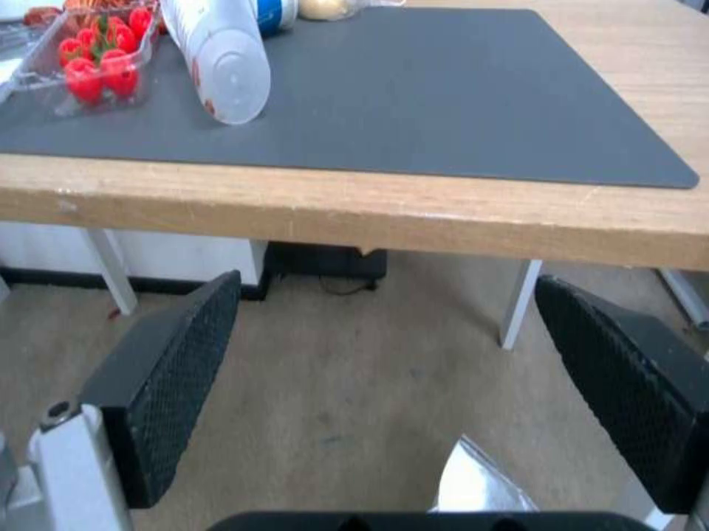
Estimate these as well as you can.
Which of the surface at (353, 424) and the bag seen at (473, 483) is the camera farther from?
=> The surface at (353, 424) lies farther out.
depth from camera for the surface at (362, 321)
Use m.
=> Estimated at 1.165 metres.
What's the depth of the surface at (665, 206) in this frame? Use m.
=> The camera is 0.206 metres from the surface at (665, 206).
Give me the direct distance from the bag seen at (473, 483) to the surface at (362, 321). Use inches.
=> Close to 24.8 inches.
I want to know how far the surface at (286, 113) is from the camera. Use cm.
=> Its depth is about 30.2 centimetres.
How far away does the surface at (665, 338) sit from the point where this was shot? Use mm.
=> That's 84 millimetres.
